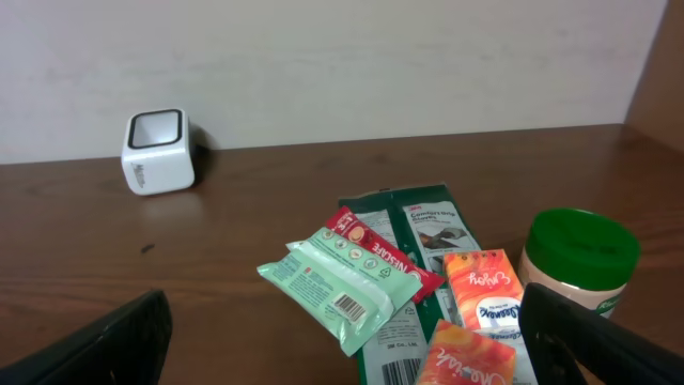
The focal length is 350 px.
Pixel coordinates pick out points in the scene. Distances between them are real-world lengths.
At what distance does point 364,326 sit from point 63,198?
1.599ft

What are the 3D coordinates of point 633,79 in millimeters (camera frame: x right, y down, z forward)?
(507, -192, 591)

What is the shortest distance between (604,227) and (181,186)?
1.599 ft

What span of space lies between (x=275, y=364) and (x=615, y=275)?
24.7cm

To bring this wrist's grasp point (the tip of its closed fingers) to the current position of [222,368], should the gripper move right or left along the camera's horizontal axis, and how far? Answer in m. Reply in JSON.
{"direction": "left", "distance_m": 0.088}

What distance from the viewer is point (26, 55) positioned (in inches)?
20.82

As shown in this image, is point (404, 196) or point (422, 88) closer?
point (404, 196)

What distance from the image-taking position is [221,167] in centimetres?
55.9

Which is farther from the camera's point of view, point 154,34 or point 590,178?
point 154,34

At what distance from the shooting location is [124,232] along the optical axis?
0.418m

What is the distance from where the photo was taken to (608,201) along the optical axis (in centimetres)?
42.5

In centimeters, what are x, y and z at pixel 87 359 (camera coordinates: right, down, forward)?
(-4.9, 3.3, 6.7)

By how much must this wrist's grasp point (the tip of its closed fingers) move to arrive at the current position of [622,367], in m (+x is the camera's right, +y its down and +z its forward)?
(0.050, -0.004, -0.034)

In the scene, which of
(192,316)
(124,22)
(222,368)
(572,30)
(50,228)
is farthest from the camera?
(572,30)

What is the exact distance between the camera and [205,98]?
575 millimetres

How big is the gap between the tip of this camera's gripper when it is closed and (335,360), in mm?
192

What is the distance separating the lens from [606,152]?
539 millimetres

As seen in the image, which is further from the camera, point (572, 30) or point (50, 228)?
point (572, 30)

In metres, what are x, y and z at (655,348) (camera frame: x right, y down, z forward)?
(0.056, 0.028, 0.060)

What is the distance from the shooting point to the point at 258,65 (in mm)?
552

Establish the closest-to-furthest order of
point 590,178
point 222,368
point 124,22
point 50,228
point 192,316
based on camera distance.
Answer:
point 222,368, point 192,316, point 50,228, point 590,178, point 124,22

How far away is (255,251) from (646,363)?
1.153ft

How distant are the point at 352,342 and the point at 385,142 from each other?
15.95 inches

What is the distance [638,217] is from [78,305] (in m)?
0.598

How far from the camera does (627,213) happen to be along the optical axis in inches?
15.81

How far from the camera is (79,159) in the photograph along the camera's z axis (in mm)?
611

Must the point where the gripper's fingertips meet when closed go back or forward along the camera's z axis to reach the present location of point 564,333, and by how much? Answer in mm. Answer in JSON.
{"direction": "back", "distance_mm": 19}
